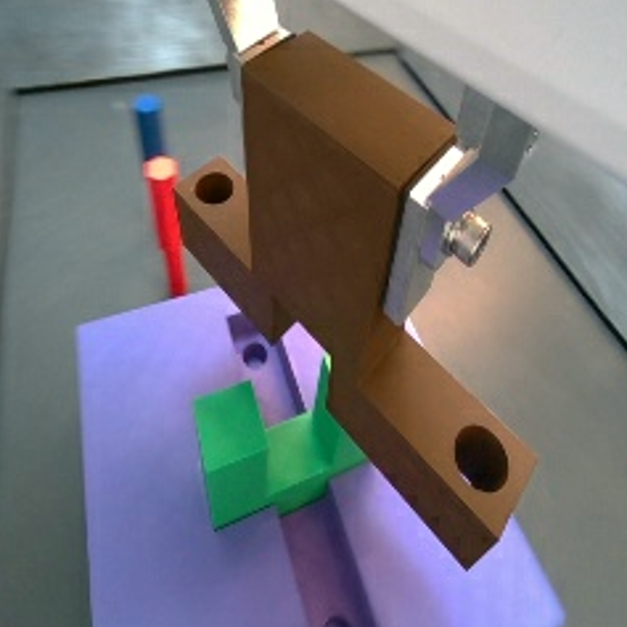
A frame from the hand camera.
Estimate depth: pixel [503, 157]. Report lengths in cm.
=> Approximately 9.2 centimeters.
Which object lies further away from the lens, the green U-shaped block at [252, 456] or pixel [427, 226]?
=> I'd go with the green U-shaped block at [252, 456].
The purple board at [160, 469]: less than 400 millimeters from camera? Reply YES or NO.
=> YES
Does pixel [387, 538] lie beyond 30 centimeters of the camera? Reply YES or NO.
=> NO
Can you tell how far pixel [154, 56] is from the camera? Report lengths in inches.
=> It's 21.2 inches away.
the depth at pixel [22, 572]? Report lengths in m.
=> It's roughly 0.250 meters from the lens.
